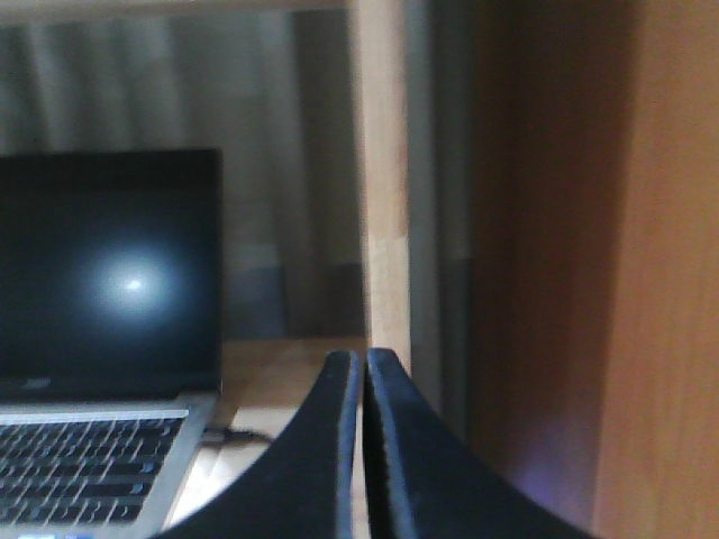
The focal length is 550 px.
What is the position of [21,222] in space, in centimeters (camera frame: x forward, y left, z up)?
(49.6, 30.0, 2.4)

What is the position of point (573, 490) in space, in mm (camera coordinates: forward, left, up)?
(511, -191, -217)

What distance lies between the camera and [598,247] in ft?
1.414

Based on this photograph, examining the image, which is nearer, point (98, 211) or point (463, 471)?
point (463, 471)

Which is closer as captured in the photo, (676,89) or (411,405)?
(411,405)

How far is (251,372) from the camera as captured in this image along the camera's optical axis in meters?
0.537

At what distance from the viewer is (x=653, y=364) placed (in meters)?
0.378

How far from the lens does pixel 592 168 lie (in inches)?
16.96

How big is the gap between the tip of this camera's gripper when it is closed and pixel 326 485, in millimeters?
52

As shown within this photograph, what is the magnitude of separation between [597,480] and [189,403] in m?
0.340

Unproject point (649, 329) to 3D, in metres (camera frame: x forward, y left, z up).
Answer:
(0.377, -0.192, -0.053)

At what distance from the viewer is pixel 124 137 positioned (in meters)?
0.573

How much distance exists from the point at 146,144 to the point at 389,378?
539 mm

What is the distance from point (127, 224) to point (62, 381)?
144 millimetres

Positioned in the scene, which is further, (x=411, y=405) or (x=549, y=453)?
(x=549, y=453)

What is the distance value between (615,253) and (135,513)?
36.8 cm

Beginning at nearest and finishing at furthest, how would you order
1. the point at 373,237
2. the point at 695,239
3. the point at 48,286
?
the point at 373,237
the point at 695,239
the point at 48,286

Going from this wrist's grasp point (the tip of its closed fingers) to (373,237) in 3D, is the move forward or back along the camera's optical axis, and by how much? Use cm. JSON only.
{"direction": "forward", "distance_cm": 13.3}

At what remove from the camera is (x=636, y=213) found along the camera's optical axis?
0.381 m

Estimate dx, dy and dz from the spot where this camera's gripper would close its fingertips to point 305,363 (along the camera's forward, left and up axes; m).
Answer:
(0.429, 0.056, -0.081)

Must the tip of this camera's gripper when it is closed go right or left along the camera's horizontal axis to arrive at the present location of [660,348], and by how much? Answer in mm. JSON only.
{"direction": "right", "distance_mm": 195}

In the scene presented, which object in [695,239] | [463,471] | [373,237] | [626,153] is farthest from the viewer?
[626,153]

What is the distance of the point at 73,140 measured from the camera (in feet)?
1.883

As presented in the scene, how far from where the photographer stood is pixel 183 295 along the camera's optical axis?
0.488m

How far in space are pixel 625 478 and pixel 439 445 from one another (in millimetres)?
414

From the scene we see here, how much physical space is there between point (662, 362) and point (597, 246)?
9.9cm

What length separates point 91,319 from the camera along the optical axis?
485mm
